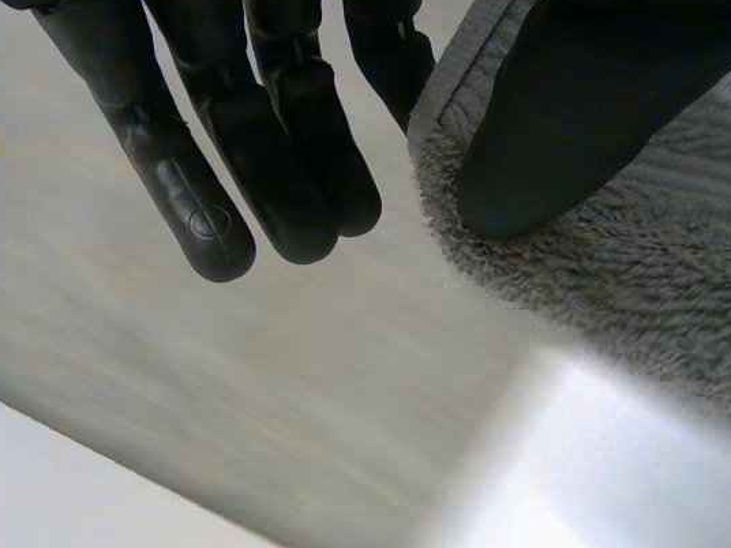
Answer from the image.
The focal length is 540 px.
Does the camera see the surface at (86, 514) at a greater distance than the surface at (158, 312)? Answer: No.
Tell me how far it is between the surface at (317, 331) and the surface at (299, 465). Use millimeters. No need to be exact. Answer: About 145 millimeters.
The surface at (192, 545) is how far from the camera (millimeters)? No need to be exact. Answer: About 475 millimeters.
